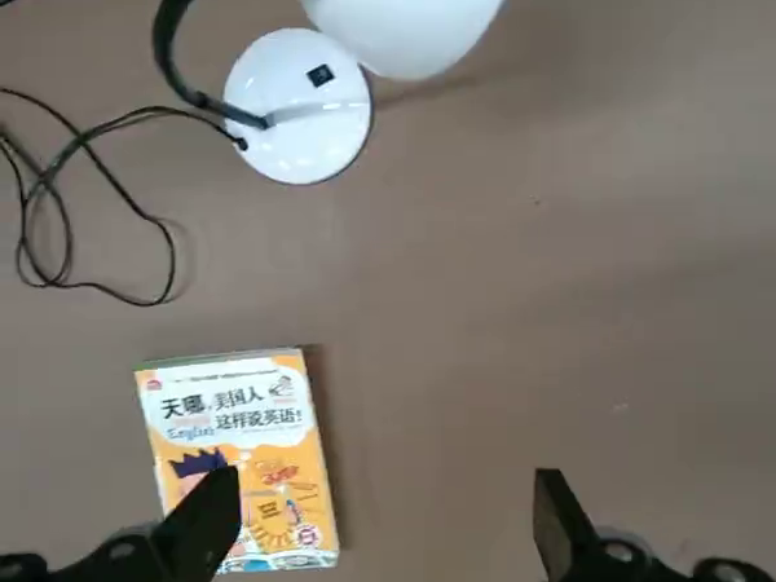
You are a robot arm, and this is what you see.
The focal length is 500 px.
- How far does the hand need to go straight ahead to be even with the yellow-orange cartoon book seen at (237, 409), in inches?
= 13.3
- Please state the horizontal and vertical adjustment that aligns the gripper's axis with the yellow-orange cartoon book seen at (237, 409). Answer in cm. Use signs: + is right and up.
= (-17.8, -9.1)
